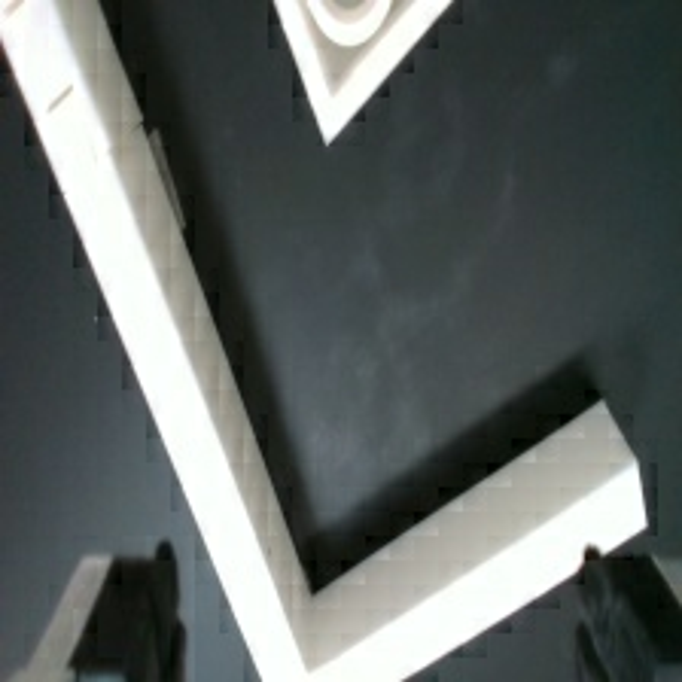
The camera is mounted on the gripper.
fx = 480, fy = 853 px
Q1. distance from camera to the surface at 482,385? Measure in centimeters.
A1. Approx. 21.9 cm

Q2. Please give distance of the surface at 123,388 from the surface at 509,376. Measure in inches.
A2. Approx. 6.9 in

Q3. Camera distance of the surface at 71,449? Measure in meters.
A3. Approx. 0.224 m

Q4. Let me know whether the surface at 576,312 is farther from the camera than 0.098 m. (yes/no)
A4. Yes

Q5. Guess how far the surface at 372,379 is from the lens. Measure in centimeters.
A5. Approx. 21.8 cm

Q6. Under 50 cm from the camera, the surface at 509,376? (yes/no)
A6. Yes

